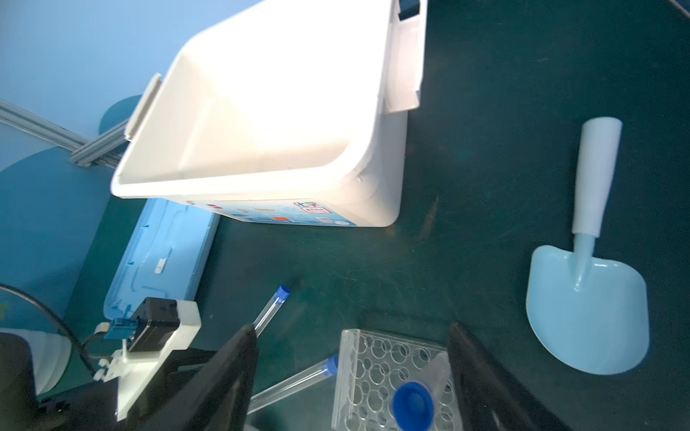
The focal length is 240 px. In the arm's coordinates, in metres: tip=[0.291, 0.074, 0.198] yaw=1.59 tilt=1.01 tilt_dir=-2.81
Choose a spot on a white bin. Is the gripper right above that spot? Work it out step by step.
White bin: pixel (269, 93)
Going straight down, the gripper lands at: (424, 330)
Error right in the picture: about -0.188 m
Error up in the picture: about 0.325 m
Picture right, in the arm's axes = (cos(yaw), sin(yaw)) = (cos(1.59), sin(1.59)) = (-0.019, 1.000)
Picture up, in the arm's axes = (-sin(yaw), cos(yaw)) = (-1.000, -0.019)
Move = error right * picture right + error up * picture up = -0.188 * (-0.019, 1.000) + 0.325 * (-1.000, -0.019) = (-0.321, -0.194) m
Target = tip + move = (0.291, 0.074) + (-0.321, -0.194) = (-0.030, -0.120) m
Length of the move = sqrt((-0.321)^2 + (-0.194)^2) = 0.375 m
Lined up (within 0.02 m)? 0.375 >= 0.02, so no
